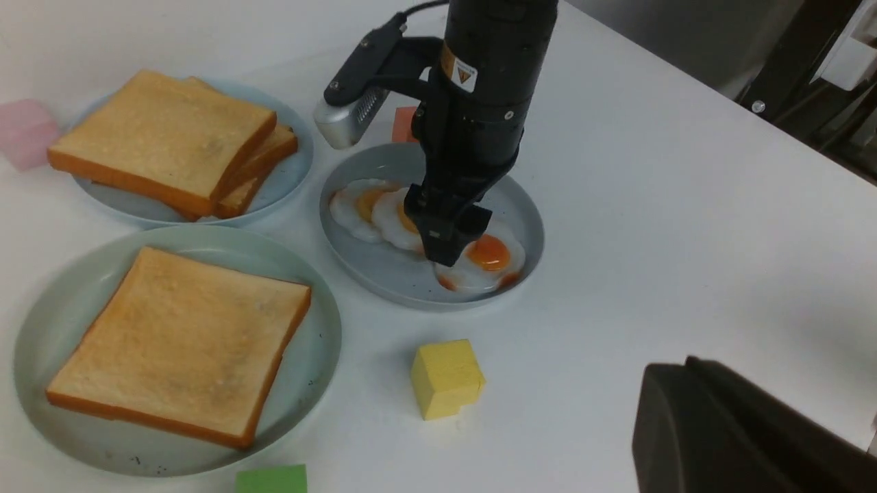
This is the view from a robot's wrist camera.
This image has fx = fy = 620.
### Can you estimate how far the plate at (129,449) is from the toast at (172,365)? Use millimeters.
50 mm

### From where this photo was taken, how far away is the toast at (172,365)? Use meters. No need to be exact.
0.36 m

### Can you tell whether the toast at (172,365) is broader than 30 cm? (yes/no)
no

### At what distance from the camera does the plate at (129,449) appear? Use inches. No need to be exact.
14 in

